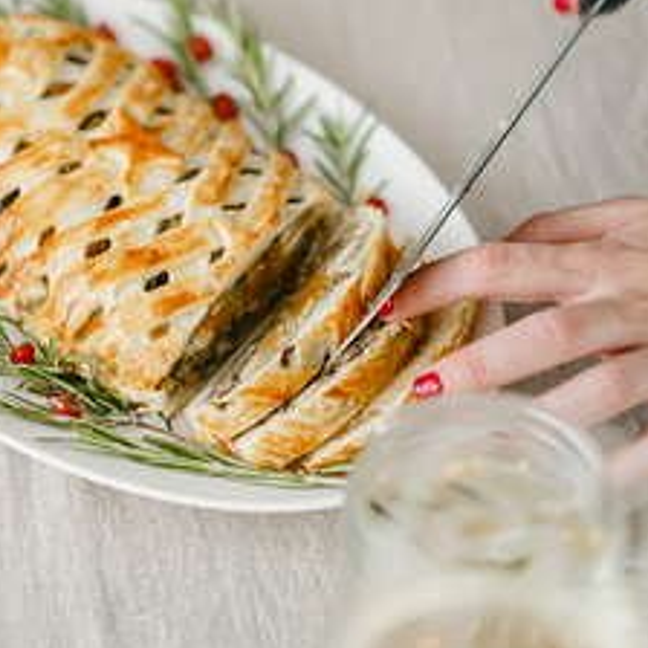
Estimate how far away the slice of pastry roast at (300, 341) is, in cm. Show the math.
Edge pixels: (385, 216), (200, 441)
Real size ≈ 10.6 cm
Size in the image = √((385 − 200)² + (441 − 216)²) = 291 px
Focal length ≈ 3420 px
Depth = focal length × real size / size in the image = 3420 × 10.6 / 291 = 124.6 cm
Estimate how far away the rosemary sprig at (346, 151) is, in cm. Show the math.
Edge pixels: (341, 120), (342, 202)
Real size ≈ 3.2 cm
Size in the image = √((342 − 341)² + (202 − 120)²) = 82 px
Depth = focal length × real size / size in the image = 3420 × 3.2 / 82 = 133.5 cm
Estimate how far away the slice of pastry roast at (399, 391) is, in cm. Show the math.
Edge pixels: (474, 302), (308, 471)
Real size ≈ 8.7 cm
Size in the image = √((474 − 308)² + (471 − 302)²) = 237 px
Depth = focal length × real size / size in the image = 3420 × 8.7 / 237 = 125.5 cm
